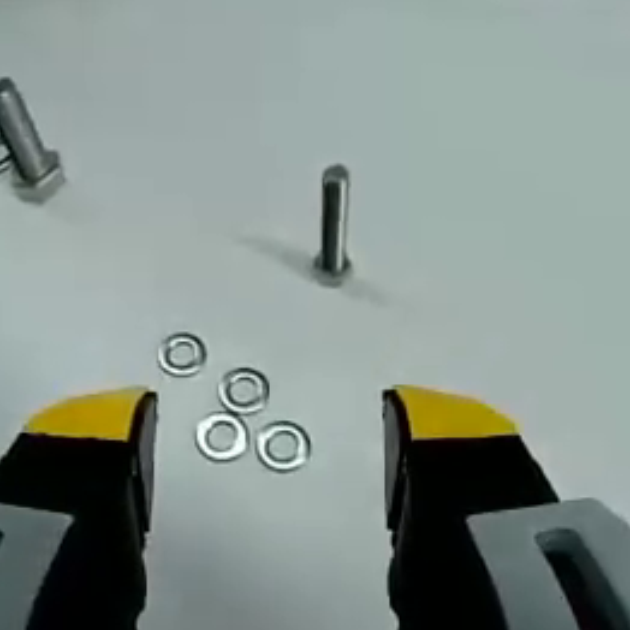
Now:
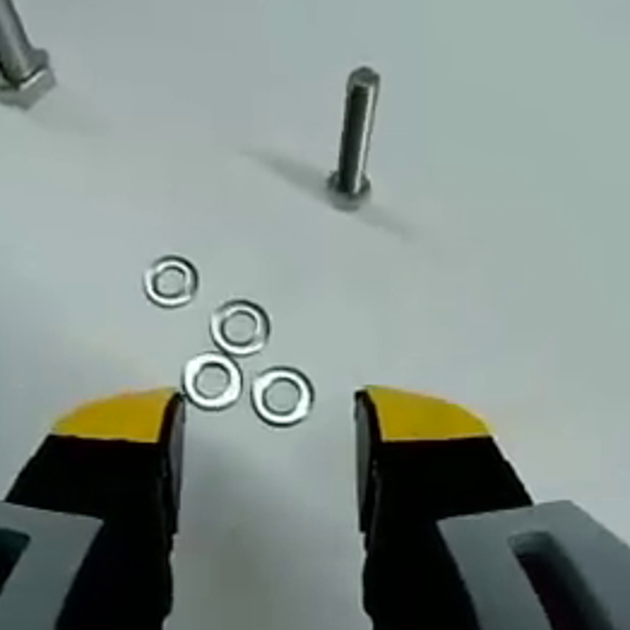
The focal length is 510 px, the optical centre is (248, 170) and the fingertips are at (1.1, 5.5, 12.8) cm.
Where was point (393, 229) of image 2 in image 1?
[376, 299]
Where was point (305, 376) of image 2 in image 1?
[303, 429]
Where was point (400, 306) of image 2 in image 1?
[383, 365]
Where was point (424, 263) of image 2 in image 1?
[403, 327]
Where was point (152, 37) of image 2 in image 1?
[151, 136]
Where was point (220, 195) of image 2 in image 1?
[219, 279]
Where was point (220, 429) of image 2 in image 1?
[229, 476]
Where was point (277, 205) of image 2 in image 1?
[269, 285]
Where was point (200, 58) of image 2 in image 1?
[195, 155]
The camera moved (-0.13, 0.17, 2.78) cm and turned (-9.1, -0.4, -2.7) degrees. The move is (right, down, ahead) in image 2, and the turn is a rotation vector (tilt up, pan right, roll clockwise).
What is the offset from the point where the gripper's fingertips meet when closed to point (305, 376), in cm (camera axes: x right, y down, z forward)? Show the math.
Match in image 1: (303, 429)
Lens distortion: too large to triangulate
Depth ≈ 15.0 cm
Right of the camera ≈ 1.8 cm
Down from the camera ≈ 6.5 cm
From the fingertips = (right, down, depth) - fingertips = (1.8, 6.5, 15.0) - (1.1, 5.5, 12.8) = (0.7, 1.0, 2.2) cm
Between the fingers? no
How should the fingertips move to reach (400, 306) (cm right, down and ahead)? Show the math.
Match in image 1: (383, 365)
Lens distortion: noticeable, but triangulation still works here
Without the rotation = (383, 365) rotated by (9.1, 0.4, 2.7) degrees = (373, 283)
Parallax in x = 373 - 400 = -27 px
Pixels from centre = 373 - 248 = 125 px
Depth = (focal length × move right - pixels from centre × move ahead) / parallax = (510 × (-0.13) - 125 × 2.78) / (-27) = (-66.3 - 347.5) / (-27) = -413.8 / (-27) = 15.3 cm
Right of the camera ≈ 4.8 cm
Down from the camera ≈ 4.3 cm
From the fingertips = (right, down, depth) - fingertips = (4.8, 4.3, 15.3) - (1.1, 5.5, 12.8) = (3.7, -1.2, 2.5) cm
Between the fingers? no
